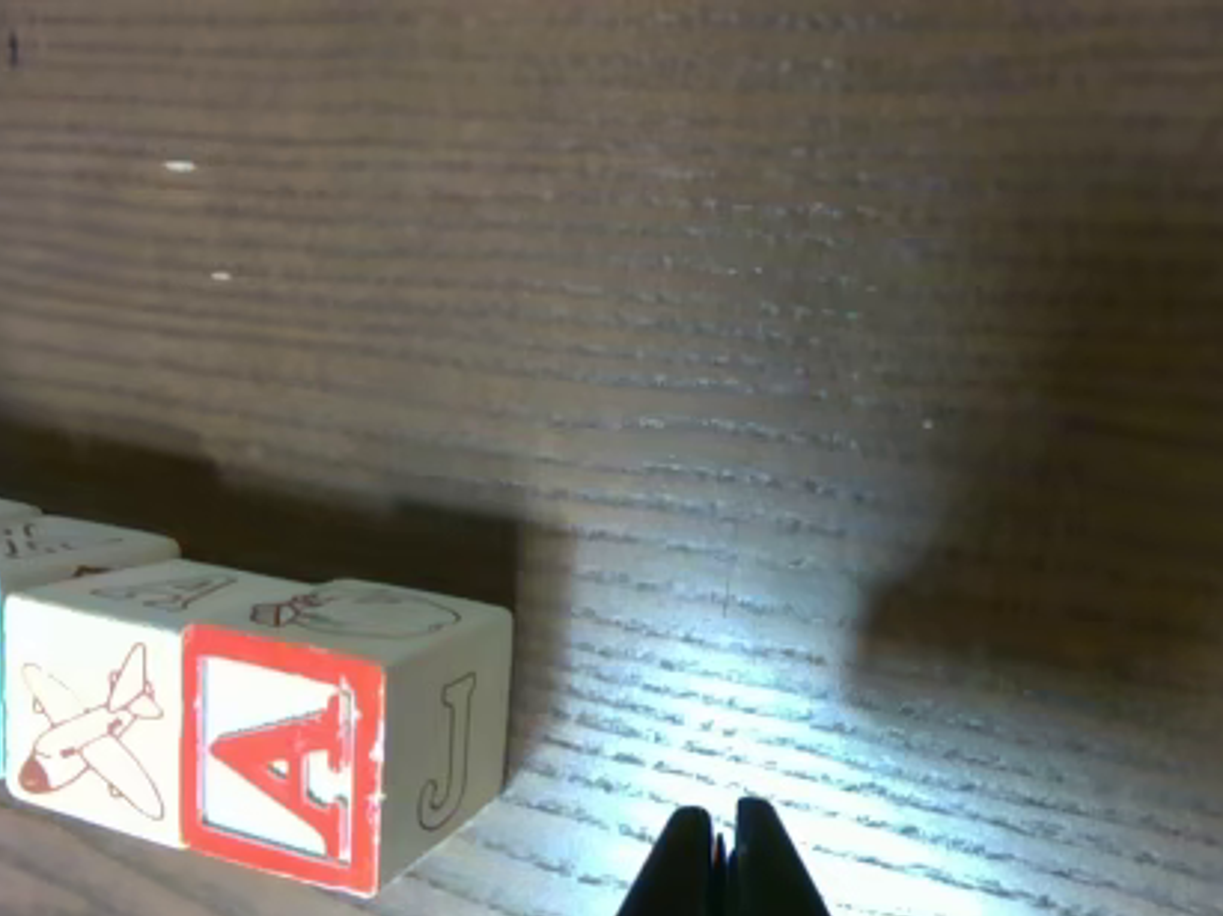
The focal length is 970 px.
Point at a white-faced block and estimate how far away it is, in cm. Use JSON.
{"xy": [96, 626], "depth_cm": 12.0}
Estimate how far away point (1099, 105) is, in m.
0.105
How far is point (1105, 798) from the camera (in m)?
0.114
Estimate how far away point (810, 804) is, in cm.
12.6
